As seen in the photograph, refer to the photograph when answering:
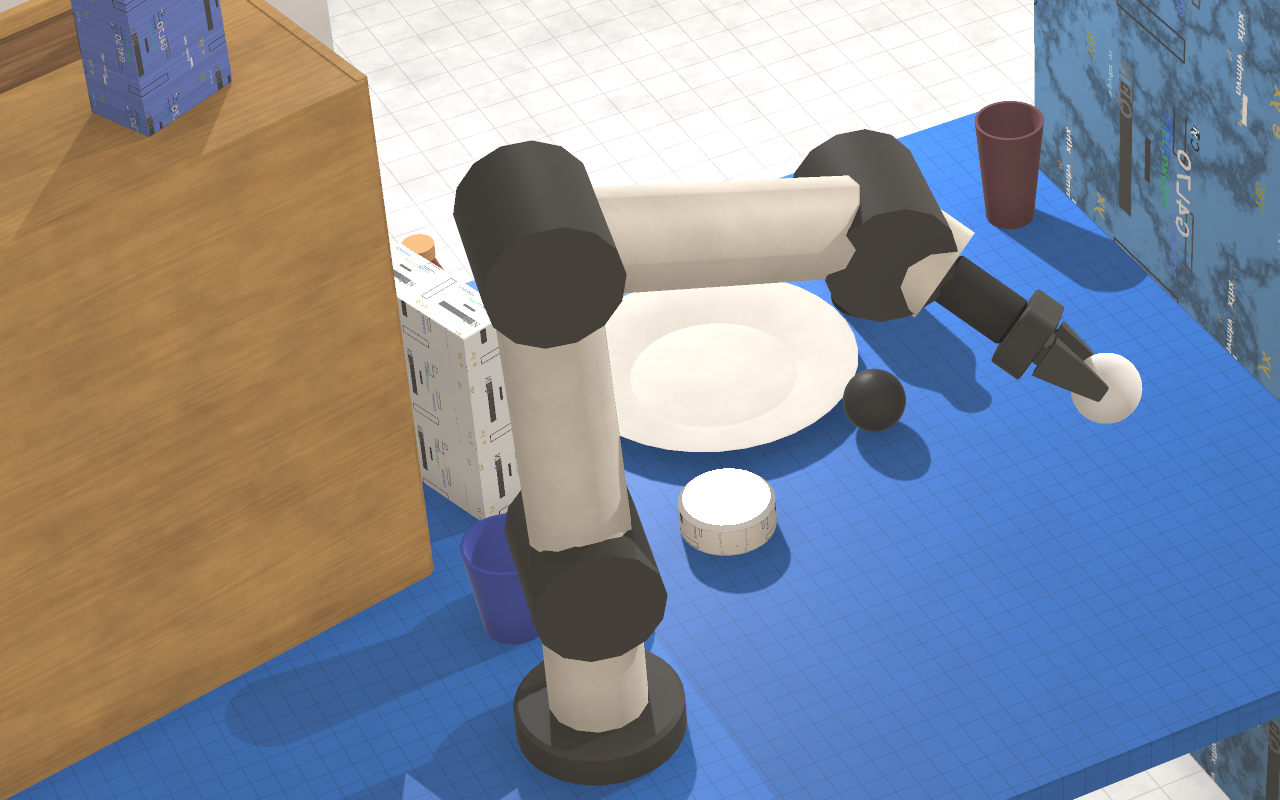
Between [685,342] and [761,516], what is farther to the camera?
[685,342]

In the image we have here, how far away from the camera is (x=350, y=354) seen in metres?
3.057

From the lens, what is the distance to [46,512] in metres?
2.936

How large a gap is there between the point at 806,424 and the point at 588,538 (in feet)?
1.601

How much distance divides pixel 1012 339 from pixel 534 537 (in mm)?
406

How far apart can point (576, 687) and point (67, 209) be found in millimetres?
563

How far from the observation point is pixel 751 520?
3217 millimetres

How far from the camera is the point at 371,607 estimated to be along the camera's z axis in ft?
10.542

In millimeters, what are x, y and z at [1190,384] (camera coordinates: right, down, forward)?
(498, -14, 3377)

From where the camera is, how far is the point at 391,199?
4.855m

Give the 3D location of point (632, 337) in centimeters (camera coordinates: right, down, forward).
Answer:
(-0.7, -5.8, 347.4)

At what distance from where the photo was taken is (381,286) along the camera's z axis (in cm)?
304.2

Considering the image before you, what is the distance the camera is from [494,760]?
305.4cm

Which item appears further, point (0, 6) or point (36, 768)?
point (0, 6)

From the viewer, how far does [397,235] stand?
15.716ft

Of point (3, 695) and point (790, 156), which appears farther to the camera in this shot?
point (790, 156)

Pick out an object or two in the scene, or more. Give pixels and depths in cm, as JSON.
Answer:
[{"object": "plate", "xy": [726, 365], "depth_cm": 343.9}, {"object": "can", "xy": [727, 512], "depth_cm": 322.6}]

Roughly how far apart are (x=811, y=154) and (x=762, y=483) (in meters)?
0.374
